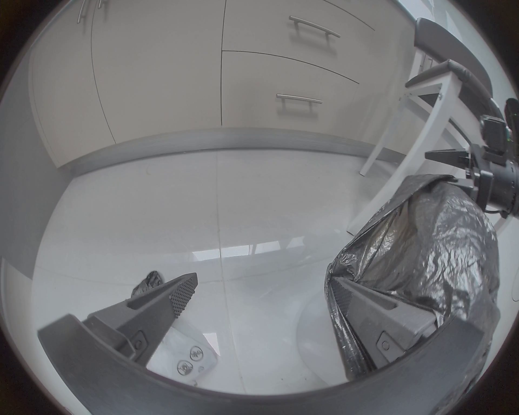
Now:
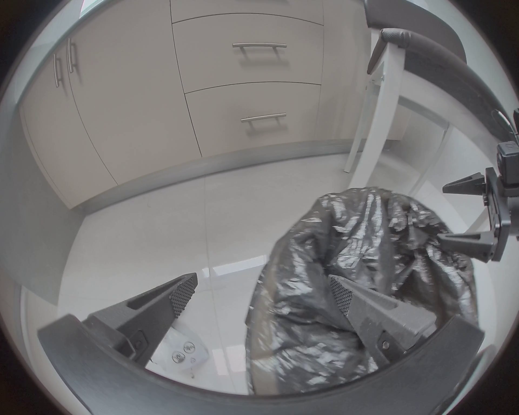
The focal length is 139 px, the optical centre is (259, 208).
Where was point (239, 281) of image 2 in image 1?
[256, 273]
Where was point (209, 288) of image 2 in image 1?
[219, 278]
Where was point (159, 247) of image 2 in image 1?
[157, 222]
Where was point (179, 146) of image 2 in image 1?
[199, 108]
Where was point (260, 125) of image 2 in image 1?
[292, 106]
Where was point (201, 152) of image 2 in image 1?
[222, 120]
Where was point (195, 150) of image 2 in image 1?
[216, 116]
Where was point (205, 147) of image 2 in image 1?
[227, 116]
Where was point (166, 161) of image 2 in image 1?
[179, 123]
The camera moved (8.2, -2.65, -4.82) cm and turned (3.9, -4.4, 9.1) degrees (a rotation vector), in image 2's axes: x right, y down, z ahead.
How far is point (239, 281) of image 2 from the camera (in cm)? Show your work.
Same point in image 1: (256, 273)
Lens distortion: too large to triangulate
Estimated depth: about 29.4 cm
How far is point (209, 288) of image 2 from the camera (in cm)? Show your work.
Same point in image 1: (219, 278)
Lens distortion: too large to triangulate
Estimated depth: about 28.3 cm
